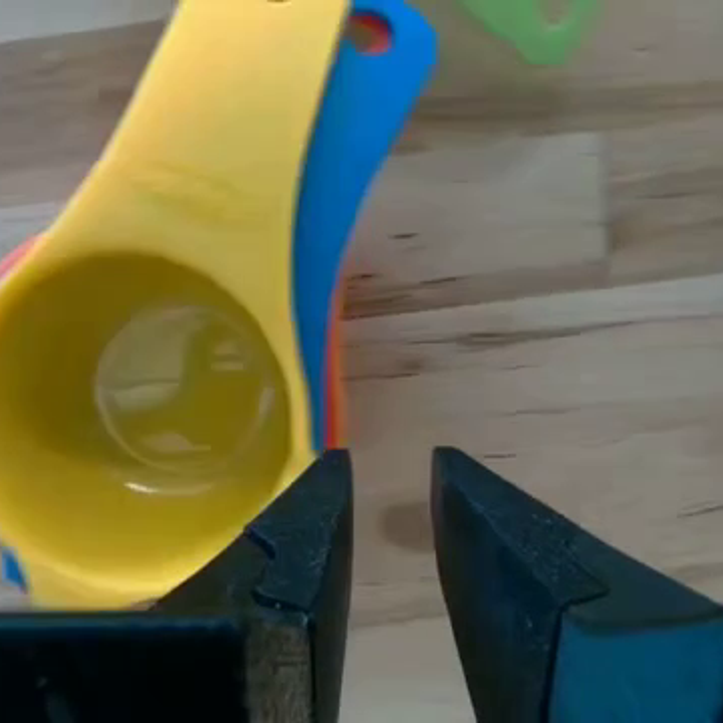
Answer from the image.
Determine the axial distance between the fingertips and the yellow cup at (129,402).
58 mm.
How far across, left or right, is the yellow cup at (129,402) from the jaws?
Left by 64 mm.
